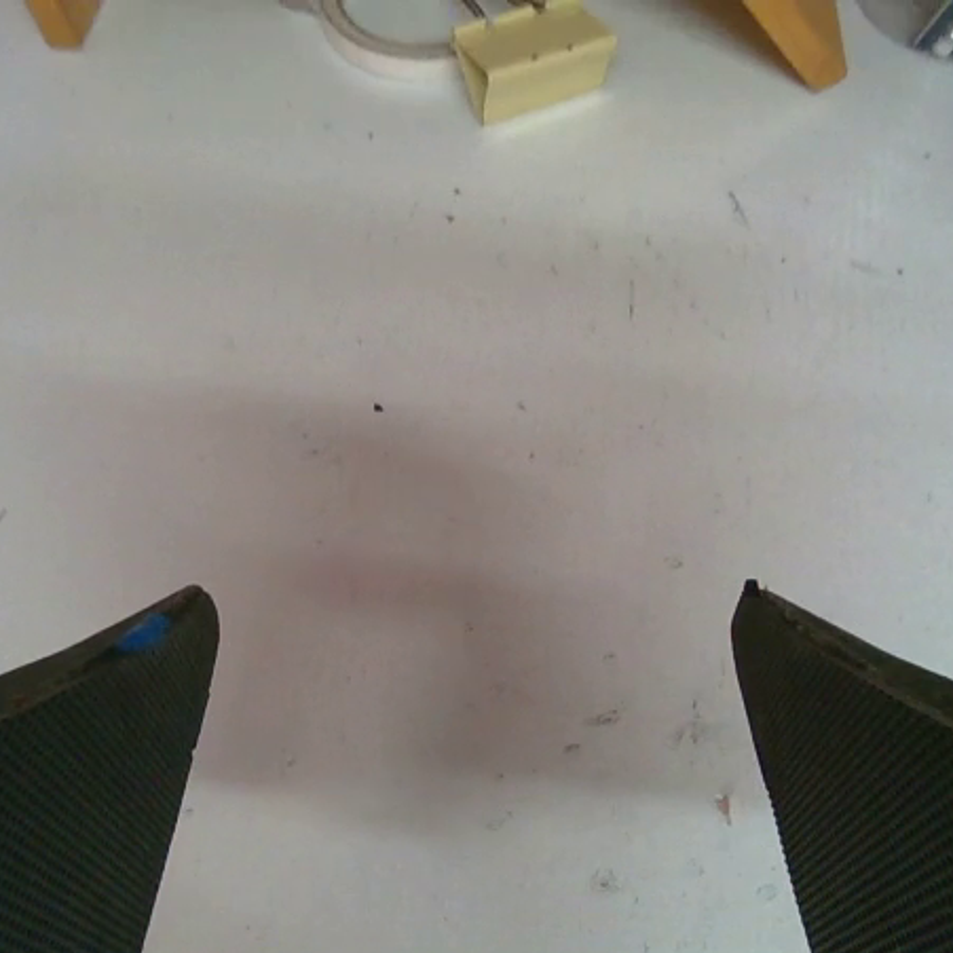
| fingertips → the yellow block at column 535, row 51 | 8.8 in |
